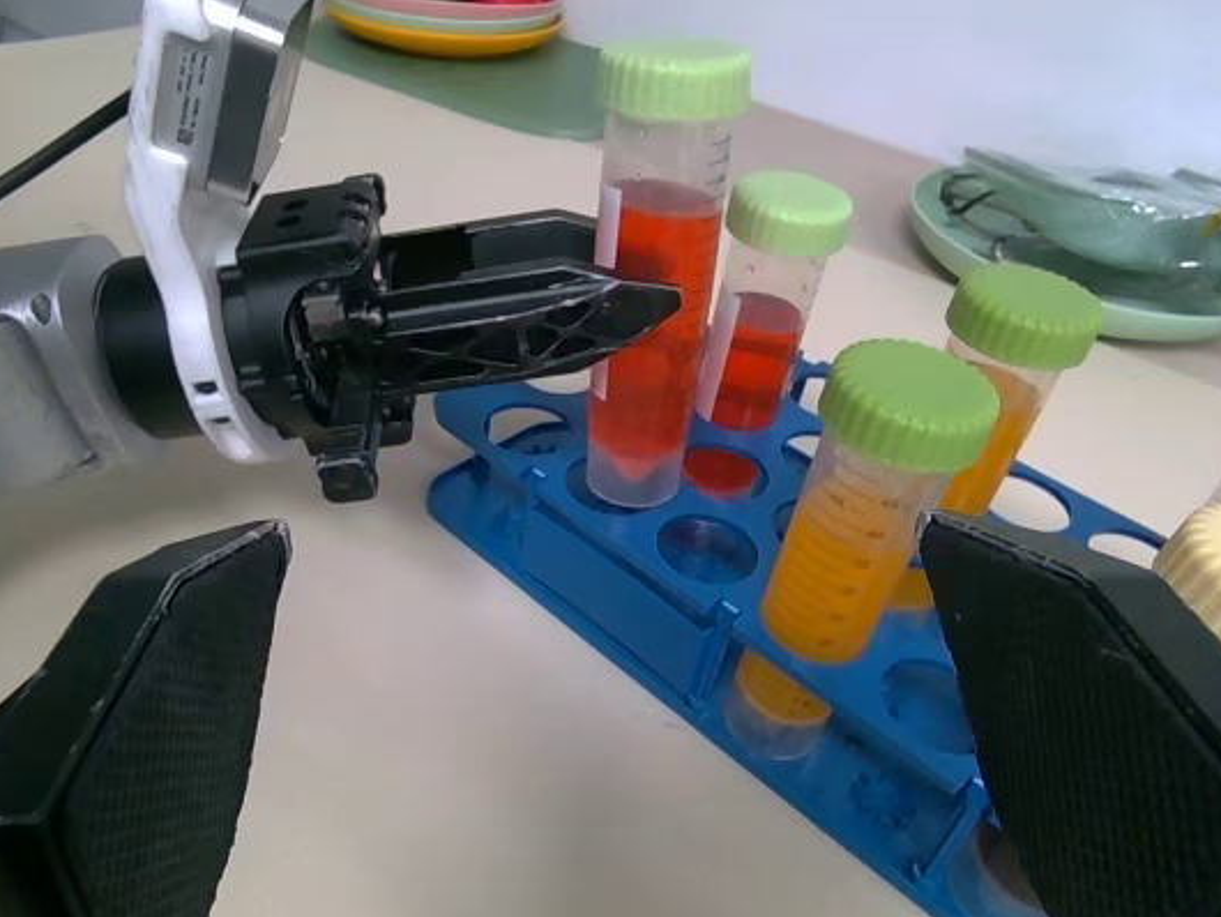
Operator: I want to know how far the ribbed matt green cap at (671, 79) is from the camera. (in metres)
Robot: 0.185 metres
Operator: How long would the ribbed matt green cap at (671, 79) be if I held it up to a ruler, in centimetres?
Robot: 3.1 centimetres
